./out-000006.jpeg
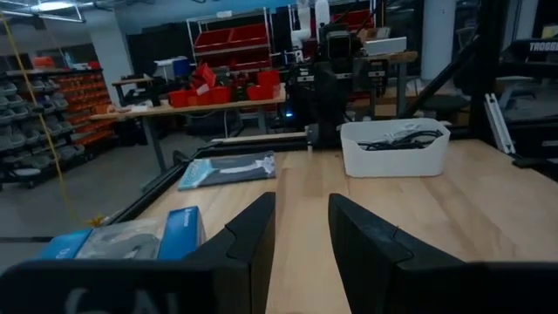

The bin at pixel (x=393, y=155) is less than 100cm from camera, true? yes
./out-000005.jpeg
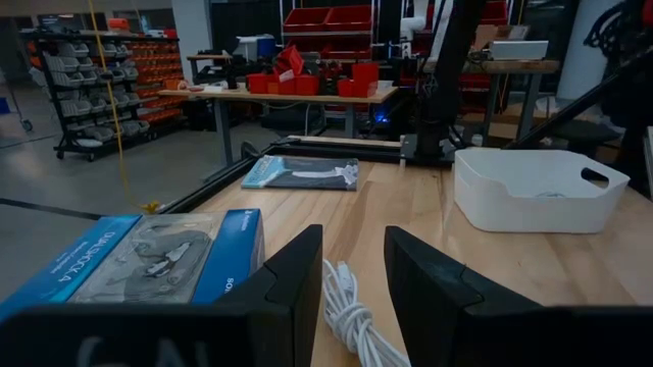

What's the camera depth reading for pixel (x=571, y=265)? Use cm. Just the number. 39
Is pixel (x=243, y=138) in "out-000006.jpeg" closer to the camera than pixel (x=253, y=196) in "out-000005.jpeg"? no
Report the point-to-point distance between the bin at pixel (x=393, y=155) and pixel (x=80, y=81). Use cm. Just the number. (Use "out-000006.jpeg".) 580
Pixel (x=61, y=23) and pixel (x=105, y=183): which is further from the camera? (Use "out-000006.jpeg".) pixel (x=61, y=23)
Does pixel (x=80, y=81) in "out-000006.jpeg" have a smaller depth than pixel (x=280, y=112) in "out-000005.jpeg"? no
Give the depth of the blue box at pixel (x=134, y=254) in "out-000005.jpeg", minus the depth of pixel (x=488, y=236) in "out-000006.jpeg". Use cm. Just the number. -5
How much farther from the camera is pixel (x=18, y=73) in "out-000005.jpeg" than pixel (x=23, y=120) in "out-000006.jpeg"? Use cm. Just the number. 145
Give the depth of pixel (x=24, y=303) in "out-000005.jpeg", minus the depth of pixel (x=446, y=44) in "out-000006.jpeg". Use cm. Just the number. -435
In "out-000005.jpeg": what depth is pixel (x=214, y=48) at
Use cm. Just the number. 554
